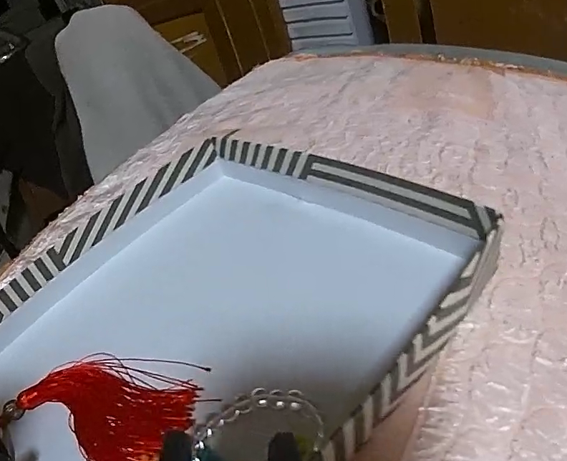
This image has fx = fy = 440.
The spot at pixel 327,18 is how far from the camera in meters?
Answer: roughly 1.070 metres
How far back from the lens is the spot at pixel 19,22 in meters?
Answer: roughly 3.085 metres
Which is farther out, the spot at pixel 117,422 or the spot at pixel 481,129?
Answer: the spot at pixel 481,129
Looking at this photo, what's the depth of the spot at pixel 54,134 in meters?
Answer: roughly 0.857 metres
